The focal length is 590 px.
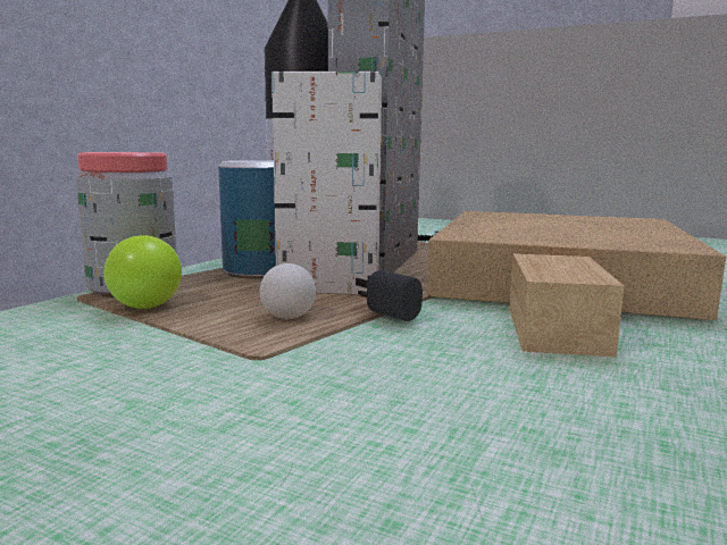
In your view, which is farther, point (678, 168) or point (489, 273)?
point (678, 168)

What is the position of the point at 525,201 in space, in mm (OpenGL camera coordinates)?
(272, 119, -986)

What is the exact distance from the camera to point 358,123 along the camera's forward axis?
47.6 centimetres

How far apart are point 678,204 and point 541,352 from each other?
0.638 meters

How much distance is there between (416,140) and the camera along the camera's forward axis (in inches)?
26.17

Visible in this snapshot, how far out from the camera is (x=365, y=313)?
45.1 cm

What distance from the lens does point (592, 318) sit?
1.210 feet

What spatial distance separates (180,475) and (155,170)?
316 millimetres

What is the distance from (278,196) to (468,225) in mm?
196

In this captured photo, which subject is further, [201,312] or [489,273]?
[489,273]

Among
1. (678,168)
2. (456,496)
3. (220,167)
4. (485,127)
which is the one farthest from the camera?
(485,127)

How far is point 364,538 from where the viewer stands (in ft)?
0.649

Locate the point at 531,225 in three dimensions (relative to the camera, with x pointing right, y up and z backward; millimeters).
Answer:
(168, 47, -586)

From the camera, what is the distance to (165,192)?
1.616 ft

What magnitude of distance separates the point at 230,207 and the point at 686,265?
0.389m

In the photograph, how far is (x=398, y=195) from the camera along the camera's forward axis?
1.936ft

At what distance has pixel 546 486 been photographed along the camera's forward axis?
229 millimetres

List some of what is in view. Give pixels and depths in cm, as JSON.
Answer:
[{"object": "ball", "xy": [287, 291], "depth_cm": 41.3}, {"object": "can", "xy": [247, 218], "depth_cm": 54.7}, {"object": "box", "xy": [327, 175], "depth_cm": 48.8}, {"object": "jar", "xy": [120, 206], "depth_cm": 46.8}]
